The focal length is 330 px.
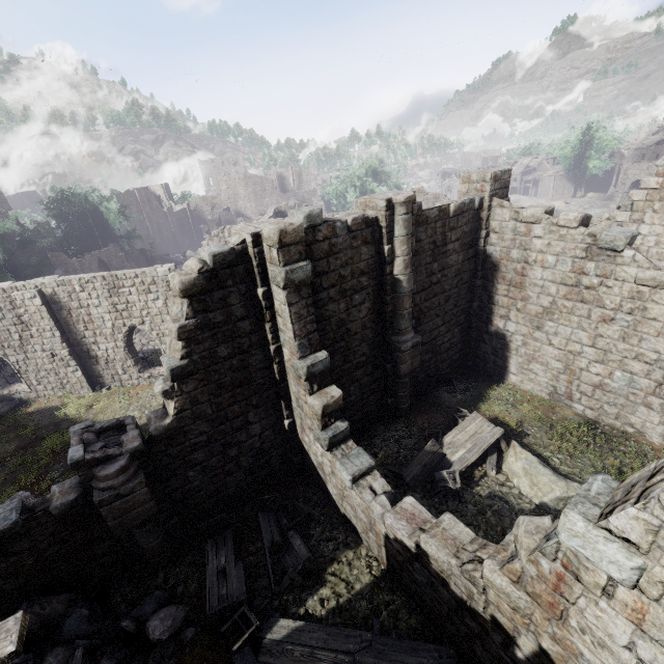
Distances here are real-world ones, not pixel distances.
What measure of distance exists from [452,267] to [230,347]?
893 cm

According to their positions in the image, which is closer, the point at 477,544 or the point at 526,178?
the point at 477,544

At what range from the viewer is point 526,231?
1173cm

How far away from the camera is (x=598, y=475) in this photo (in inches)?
148

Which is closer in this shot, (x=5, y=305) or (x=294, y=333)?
(x=294, y=333)

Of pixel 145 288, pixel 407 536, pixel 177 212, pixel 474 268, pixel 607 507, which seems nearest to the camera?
pixel 607 507

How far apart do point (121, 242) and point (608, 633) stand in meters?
46.5

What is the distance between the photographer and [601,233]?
9.93 metres

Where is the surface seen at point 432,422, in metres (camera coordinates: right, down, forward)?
(3.90, 3.53, 12.92)

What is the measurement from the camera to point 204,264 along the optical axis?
25.4 ft

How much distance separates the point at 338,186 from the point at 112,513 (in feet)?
207

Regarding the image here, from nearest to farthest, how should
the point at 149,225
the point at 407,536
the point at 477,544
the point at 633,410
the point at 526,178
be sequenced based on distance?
the point at 477,544
the point at 407,536
the point at 633,410
the point at 149,225
the point at 526,178

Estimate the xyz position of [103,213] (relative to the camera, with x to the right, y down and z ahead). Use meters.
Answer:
(-25.80, -13.40, 37.44)

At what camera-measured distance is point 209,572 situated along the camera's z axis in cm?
857

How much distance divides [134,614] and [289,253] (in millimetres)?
9347

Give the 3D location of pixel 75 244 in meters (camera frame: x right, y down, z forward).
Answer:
(-29.22, -9.98, 37.78)

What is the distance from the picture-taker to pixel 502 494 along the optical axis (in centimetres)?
973

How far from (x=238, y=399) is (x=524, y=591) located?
7.41 metres

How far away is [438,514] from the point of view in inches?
372

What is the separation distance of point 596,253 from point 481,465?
751cm

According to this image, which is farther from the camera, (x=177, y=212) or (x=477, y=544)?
(x=177, y=212)

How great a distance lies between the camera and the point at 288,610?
25.6ft

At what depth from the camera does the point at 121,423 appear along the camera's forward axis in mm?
8625
